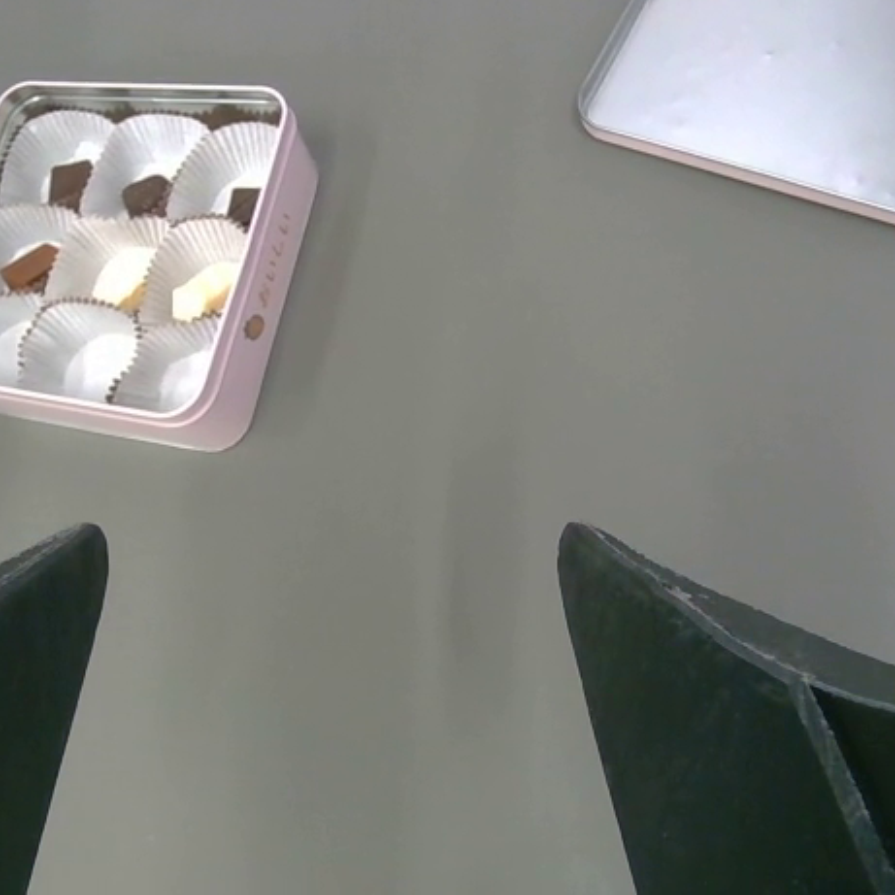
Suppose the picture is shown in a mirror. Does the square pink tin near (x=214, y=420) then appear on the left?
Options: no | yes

no

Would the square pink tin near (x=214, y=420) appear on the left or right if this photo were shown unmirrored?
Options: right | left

left

